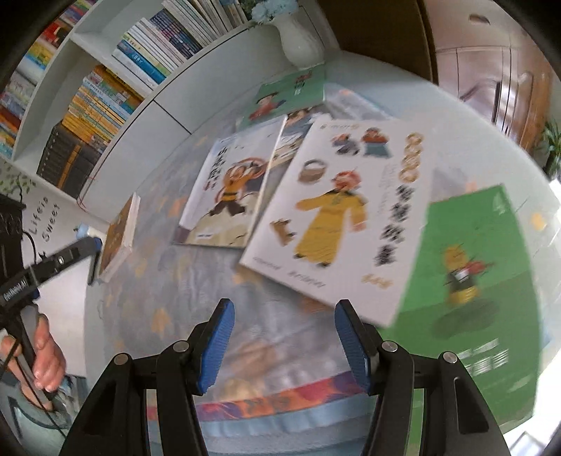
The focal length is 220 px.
The distance between the lens and the spot at pixel column 363, row 176 is 21cm.
From the look of it, the spot at pixel column 150, row 399 is 24cm from the camera.
Of the spot at pixel column 284, row 229 and the spot at pixel column 374, row 311, the one farther from the camera is the spot at pixel column 284, row 229.
The 3D distance between the spot at pixel column 106, row 232 and the spot at pixel column 249, row 354 comes to 78cm.
Between the spot at pixel column 249, row 354 and the spot at pixel column 122, row 128, the one closer to the camera is the spot at pixel column 249, row 354.
A straight line from the spot at pixel column 363, row 176 to the spot at pixel column 122, row 128 would be 66cm long.
The camera is separated from the spot at pixel column 106, row 232 by 62cm.
